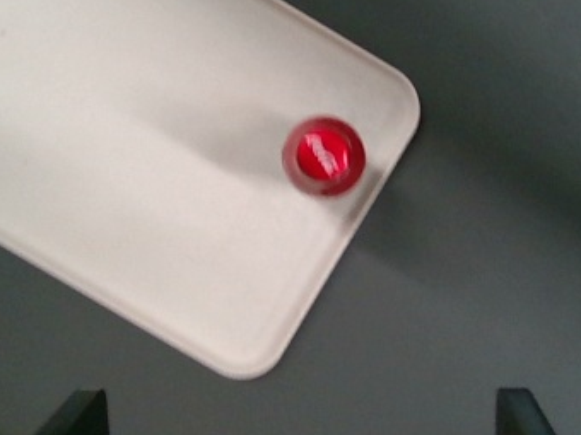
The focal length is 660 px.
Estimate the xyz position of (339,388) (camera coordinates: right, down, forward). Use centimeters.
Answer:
(3.9, 13.4, 52.7)

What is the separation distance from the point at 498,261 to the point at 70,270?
333mm

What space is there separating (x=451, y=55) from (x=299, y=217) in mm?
175

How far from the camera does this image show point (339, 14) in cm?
50.4

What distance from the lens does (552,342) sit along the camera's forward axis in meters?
0.518

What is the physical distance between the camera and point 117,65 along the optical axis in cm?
51.1

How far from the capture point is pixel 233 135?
51.3 centimetres

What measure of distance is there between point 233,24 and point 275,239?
0.170 m

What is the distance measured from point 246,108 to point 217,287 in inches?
5.56

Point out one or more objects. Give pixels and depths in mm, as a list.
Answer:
- bottle (325, 154): 378 mm
- tray (91, 58): 512 mm

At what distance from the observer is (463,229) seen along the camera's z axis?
0.514m

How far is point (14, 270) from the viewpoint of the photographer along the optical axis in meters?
0.527

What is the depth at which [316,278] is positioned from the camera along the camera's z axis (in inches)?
20.44

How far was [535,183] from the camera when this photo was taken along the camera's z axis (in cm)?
50.9

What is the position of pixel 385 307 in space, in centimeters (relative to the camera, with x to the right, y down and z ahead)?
(7.5, 7.1, 52.1)
